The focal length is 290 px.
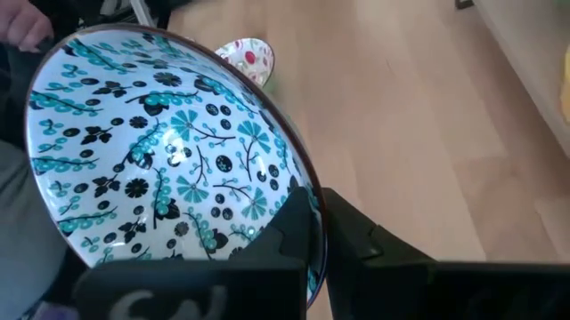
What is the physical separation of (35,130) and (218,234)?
9.8cm

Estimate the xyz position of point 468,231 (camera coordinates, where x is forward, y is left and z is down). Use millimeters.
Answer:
(271, -174, 68)

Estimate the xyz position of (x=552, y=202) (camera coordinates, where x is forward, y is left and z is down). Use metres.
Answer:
(0.257, -0.241, 0.039)

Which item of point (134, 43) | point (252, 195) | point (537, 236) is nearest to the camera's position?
point (134, 43)

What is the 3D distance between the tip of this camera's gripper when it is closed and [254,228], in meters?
0.046

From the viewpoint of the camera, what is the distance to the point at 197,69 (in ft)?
0.383

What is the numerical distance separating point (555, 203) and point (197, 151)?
0.309 m

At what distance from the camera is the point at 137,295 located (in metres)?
0.036

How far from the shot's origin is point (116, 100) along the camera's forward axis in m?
0.136

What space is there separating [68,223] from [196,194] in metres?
0.063

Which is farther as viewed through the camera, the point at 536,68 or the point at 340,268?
the point at 536,68

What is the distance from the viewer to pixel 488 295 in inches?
1.40

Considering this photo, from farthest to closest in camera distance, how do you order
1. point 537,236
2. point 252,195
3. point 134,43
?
point 537,236 > point 252,195 > point 134,43

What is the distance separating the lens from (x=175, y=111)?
14.3cm

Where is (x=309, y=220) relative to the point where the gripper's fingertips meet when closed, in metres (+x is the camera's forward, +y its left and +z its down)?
(-0.028, 0.003, -0.001)

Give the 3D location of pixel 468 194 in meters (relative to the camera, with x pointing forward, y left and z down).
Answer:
(0.289, -0.185, 0.035)

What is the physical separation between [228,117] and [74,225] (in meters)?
0.095

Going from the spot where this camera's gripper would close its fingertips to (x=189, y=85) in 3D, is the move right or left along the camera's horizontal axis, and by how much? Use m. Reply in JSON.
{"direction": "left", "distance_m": 0.054}

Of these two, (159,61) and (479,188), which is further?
(479,188)

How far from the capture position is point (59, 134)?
0.450 ft

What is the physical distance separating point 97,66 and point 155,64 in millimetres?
24

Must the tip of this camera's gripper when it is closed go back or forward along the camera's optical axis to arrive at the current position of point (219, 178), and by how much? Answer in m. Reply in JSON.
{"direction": "forward", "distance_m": 0.042}

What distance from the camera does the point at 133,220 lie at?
15.4 cm

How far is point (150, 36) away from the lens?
0.315 ft

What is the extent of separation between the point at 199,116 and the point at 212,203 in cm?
4.6

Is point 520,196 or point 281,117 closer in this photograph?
point 281,117

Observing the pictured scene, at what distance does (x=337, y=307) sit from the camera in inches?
3.02
